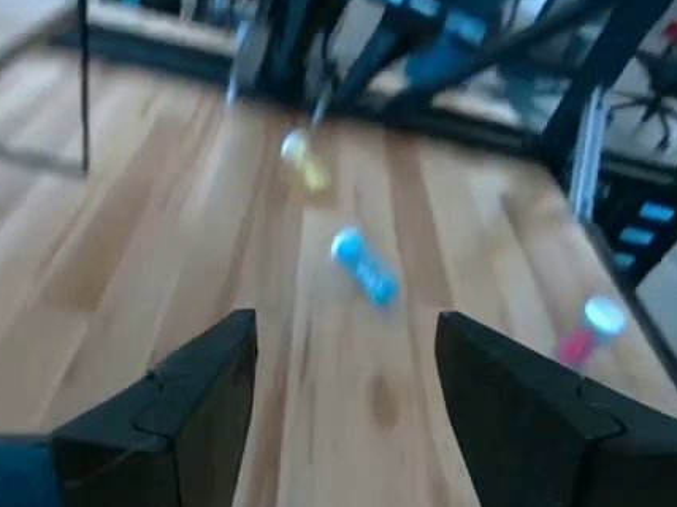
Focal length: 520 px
the spot at (126,358) range from camera (centimetres): 31
pink bottle pixel: (587,330)
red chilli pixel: red chilli not visible
yellow bottle (x, y): (303,160)
the spot at (111,387) range from camera (centimetres): 29
